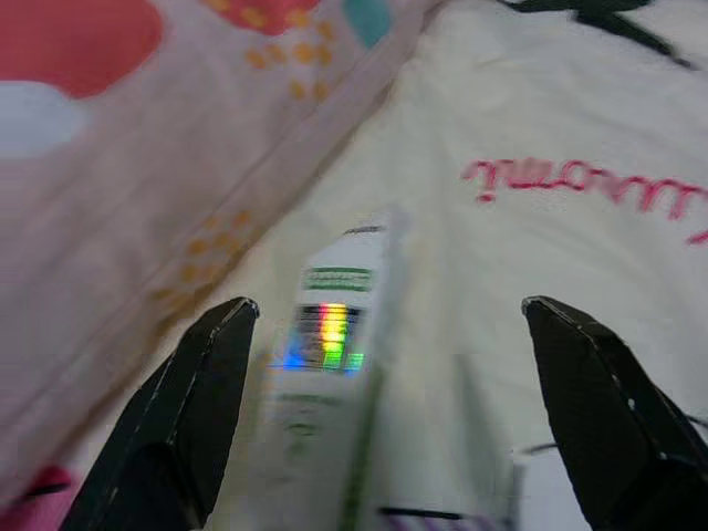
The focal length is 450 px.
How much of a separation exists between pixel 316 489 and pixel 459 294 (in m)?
0.10

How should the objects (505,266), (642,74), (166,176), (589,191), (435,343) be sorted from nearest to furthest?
(166,176), (435,343), (505,266), (589,191), (642,74)

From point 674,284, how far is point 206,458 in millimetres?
210

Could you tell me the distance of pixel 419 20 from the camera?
0.31 metres

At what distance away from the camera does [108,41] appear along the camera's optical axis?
0.14 metres

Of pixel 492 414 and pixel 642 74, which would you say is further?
pixel 642 74

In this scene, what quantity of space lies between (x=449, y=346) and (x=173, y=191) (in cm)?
11.7

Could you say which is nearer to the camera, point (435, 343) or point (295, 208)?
point (435, 343)

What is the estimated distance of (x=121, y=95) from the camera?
0.14 metres

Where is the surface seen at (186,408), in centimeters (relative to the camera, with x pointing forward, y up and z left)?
(7.2, -2.2, 2.7)

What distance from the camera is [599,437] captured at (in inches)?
3.13

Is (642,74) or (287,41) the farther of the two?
(642,74)

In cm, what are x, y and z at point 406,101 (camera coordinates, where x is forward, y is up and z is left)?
(28.1, 10.3, -3.0)

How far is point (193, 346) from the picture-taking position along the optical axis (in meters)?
0.08

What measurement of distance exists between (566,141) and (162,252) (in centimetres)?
22.0

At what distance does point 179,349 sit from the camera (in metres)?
0.08

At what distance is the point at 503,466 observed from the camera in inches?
6.27

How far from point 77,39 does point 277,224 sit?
99 mm

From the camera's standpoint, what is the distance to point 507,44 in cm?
31.1

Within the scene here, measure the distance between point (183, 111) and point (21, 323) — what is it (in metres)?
0.08

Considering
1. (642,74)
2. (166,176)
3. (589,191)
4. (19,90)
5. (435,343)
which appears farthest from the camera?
(642,74)

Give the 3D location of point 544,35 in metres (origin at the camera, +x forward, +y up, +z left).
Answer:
(0.316, 0.161, -0.129)

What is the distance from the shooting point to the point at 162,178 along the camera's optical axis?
0.15 metres
